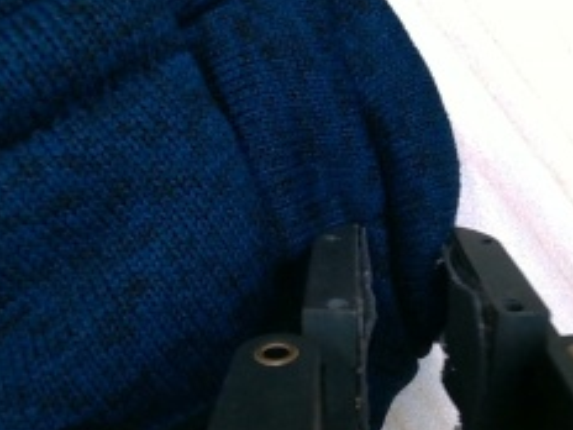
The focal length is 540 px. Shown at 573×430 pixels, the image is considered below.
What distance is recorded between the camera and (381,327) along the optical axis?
96mm

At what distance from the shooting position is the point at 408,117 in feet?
0.31

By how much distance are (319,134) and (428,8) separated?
0.196ft

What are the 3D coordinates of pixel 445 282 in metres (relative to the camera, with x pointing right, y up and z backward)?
(0.027, -0.012, -0.089)

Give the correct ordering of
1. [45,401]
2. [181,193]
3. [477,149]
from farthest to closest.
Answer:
[477,149] > [181,193] > [45,401]

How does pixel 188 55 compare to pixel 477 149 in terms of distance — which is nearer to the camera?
pixel 188 55

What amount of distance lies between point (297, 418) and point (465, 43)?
0.350 feet

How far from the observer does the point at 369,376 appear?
9.4 centimetres

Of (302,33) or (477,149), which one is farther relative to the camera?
(477,149)

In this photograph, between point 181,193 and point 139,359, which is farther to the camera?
point 181,193

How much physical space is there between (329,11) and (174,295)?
0.06 meters

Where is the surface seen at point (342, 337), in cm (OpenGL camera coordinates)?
(0.8, -1.7, -7.4)

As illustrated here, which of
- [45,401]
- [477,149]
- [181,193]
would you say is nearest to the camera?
[45,401]

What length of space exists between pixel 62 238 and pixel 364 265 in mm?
48

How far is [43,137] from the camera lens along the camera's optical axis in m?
0.10

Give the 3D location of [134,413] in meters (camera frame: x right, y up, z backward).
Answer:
(-0.024, -0.031, -0.086)

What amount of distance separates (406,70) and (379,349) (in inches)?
1.99

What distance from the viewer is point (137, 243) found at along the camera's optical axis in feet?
0.31

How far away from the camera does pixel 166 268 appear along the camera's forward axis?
0.290 ft

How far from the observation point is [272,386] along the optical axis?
0.06 metres

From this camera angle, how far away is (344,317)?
0.07 m

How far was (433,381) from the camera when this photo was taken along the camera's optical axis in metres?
0.12
